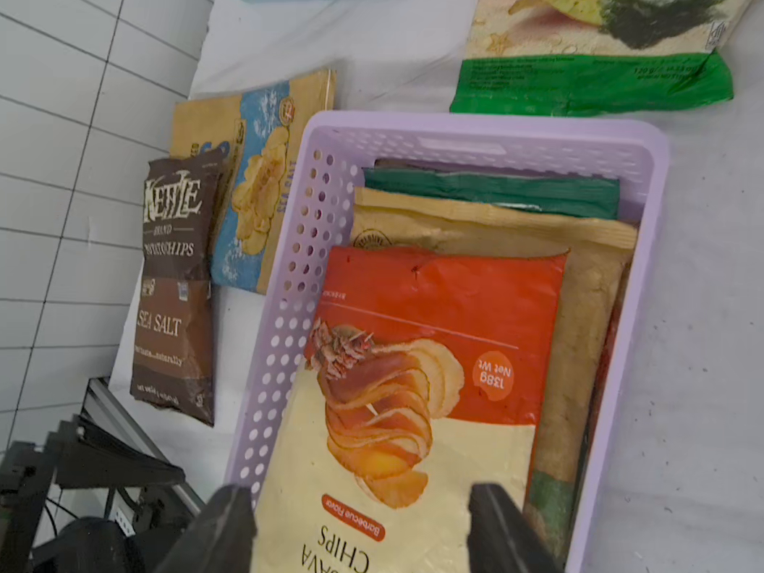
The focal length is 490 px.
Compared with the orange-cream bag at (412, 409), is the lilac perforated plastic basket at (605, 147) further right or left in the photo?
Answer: right
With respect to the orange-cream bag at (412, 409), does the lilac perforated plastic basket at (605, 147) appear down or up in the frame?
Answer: up
